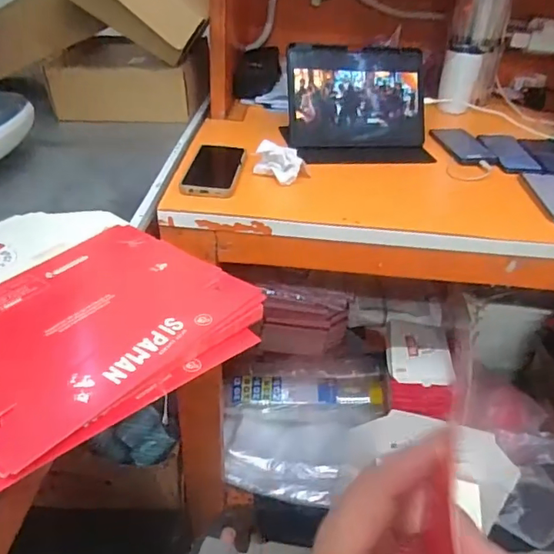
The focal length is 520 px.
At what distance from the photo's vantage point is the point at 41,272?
56.9cm

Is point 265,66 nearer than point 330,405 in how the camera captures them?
No

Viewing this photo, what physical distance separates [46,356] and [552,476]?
99.3 centimetres

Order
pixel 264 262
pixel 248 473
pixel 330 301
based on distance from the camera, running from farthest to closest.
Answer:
pixel 330 301, pixel 248 473, pixel 264 262

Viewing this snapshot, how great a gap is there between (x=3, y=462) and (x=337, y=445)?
861 mm

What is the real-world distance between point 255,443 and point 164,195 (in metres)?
0.631

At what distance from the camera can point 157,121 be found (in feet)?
3.520

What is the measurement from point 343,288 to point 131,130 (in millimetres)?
588

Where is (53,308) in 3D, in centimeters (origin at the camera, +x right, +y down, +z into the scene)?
(-21.8, 3.1, 51.8)

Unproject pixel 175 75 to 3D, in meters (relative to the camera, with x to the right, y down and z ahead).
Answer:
(-0.199, -0.395, 1.039)

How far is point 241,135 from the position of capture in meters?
0.933

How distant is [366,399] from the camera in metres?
1.162

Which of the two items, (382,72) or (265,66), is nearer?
(382,72)

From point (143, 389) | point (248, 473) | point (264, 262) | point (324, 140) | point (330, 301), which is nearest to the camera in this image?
point (143, 389)

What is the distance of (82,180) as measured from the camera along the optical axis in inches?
31.64

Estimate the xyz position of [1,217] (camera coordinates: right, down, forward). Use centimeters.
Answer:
(-35.0, -7.5, 67.7)

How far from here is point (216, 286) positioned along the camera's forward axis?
551 millimetres

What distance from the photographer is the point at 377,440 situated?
35.87 inches

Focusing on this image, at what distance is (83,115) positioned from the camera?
1.021 metres

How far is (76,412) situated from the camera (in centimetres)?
41.4

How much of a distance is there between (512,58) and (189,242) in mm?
1060

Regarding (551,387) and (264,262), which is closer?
(264,262)

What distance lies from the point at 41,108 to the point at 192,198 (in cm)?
50.4
